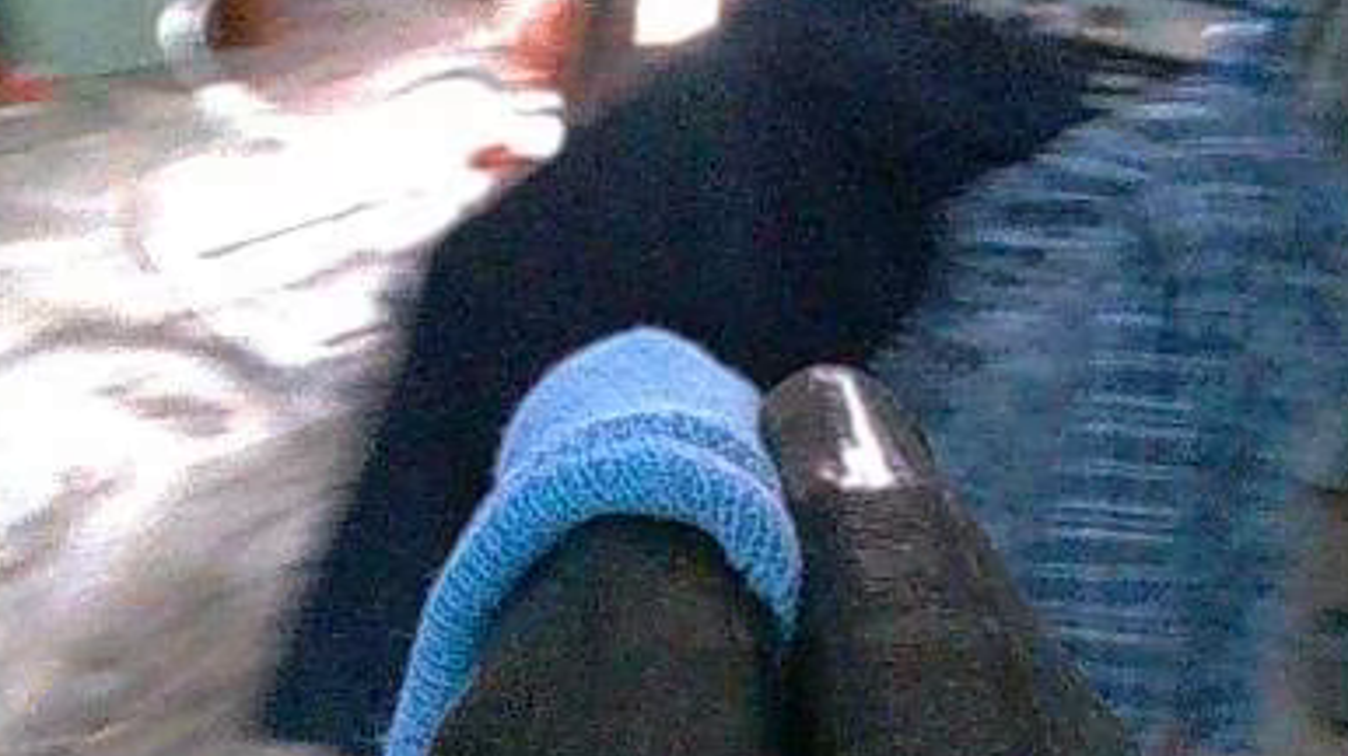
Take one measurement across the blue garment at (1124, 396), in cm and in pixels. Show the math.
Real span ≈ 14.9 cm
Endpoints: (906, 330), (1301, 450)
Span in the image = √((1301 − 906)² + (450 − 330)²) = 413 px
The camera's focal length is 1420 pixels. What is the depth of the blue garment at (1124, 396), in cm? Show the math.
Distance from the camera = focal length × real span / span in the image = 1420 × 14.9 / 413 = 51.2 cm
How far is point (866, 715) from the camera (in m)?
0.062
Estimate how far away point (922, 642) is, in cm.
6.5
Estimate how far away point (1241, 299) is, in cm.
48.7
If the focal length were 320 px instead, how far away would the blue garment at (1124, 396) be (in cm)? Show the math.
Distance from the camera = focal length × real span / span in the image = 320 × 14.9 / 413 = 11.5 cm
